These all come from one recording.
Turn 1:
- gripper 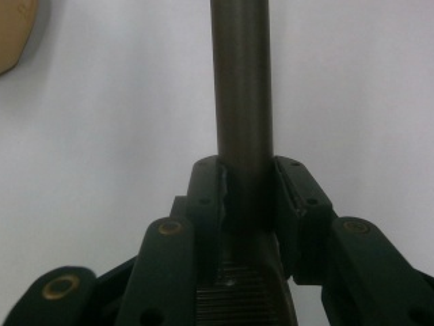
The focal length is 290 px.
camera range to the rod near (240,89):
3.1 inches.
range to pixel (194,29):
7.1 inches.
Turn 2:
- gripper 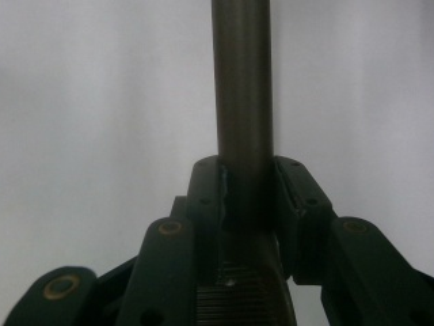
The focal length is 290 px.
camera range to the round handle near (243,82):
3.0 inches.
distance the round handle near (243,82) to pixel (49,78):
6.1 inches.
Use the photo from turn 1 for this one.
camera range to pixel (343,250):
2.3 inches.
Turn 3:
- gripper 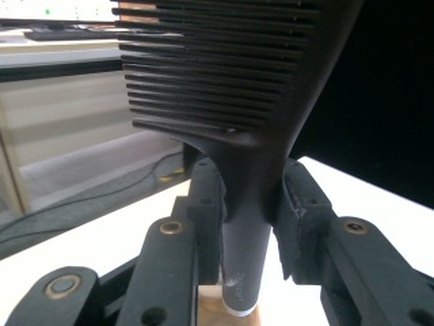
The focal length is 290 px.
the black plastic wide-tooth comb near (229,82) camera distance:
2.9 inches.
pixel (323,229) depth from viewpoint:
3.0 inches.
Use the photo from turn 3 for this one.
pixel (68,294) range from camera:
2.1 inches.
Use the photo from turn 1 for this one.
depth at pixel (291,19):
7.2 inches.
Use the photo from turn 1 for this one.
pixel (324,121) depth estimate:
7.0 inches.
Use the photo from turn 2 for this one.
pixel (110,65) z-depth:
7.2 inches.
